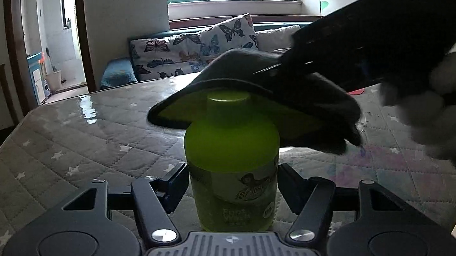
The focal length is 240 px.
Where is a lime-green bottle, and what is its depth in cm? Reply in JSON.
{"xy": [231, 157], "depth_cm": 11.3}
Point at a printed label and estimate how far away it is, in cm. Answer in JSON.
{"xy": [239, 192], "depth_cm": 11.8}
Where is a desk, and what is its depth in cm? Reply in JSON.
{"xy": [73, 141], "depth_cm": 33.0}
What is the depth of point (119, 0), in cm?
169.1
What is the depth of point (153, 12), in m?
1.859
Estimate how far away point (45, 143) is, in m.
0.318
